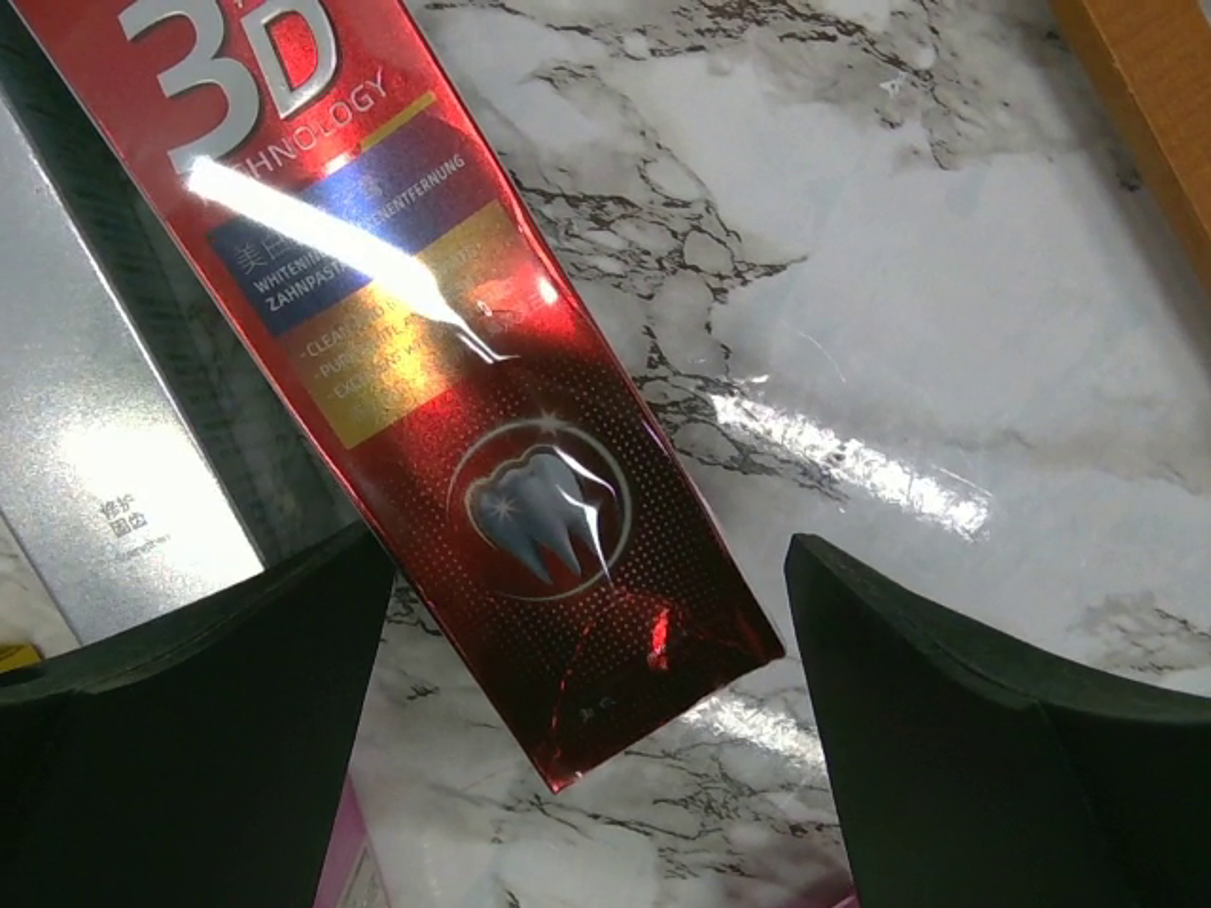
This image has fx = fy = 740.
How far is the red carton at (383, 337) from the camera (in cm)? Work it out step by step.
Actual size ≈ 5.4 cm
Opposite edges: (286, 404), (538, 232)
Size in pixels = √((538 - 286)² + (404 - 232)²) = 305 px
Distance from the camera = focal length · actual size / size in pixels = 740 · 5.4 / 305 = 13.1 cm
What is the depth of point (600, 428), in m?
0.14
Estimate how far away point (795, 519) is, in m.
0.18
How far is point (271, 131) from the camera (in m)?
0.13
